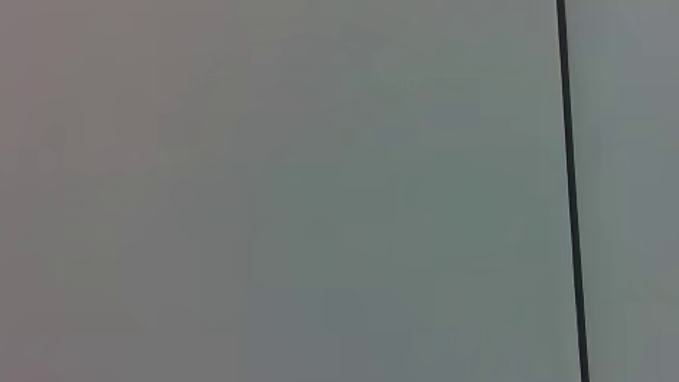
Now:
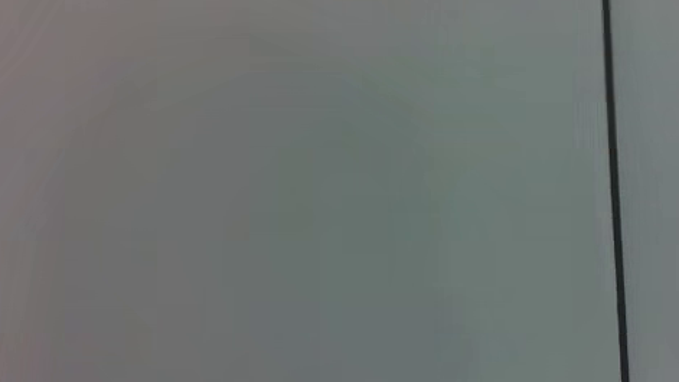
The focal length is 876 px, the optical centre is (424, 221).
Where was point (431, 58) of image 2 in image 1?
[399, 165]
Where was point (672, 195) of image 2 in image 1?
[634, 300]
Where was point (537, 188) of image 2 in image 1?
[502, 292]
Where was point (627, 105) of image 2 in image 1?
[589, 213]
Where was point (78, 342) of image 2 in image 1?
out of view
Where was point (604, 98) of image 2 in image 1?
[566, 206]
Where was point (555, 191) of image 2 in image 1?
[520, 295]
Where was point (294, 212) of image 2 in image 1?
[263, 316]
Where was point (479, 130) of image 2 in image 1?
[445, 235]
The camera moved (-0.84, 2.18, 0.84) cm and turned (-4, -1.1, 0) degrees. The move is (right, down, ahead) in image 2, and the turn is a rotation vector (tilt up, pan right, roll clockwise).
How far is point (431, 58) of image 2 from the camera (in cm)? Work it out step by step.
Match in image 1: (399, 165)
Lens distortion: small
Corrected for the turn = (399, 165) rotated by (4, 1.1, 0) degrees = (416, 103)
Shift in y = 103 - 58 = 45 px
Pixels from centre = 103 - 221 = -118 px
Depth = (focal length * move down - pixels from centre * move ahead) / shift = (876 * 2.18 - (-118) * 0.84) / 45 = (1909.68 - (-99.12)) / 45 = 2008.8 / 45 = 44.6 cm
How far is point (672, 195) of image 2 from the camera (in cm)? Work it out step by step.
Match in image 1: (634, 300)
Lens distortion: small
Corrected for the turn = (634, 300) rotated by (4, 1.1, 0) degrees = (651, 239)
Shift in y = 239 - 195 = 44 px
Pixels from centre = 239 - 221 = 18 px
Depth = (focal length * move down - pixels from centre * move ahead) / shift = (876 * 2.18 - 18 * 0.84) / 44 = (1909.68 - 15.12) / 44 = 1894.56 / 44 = 43.1 cm
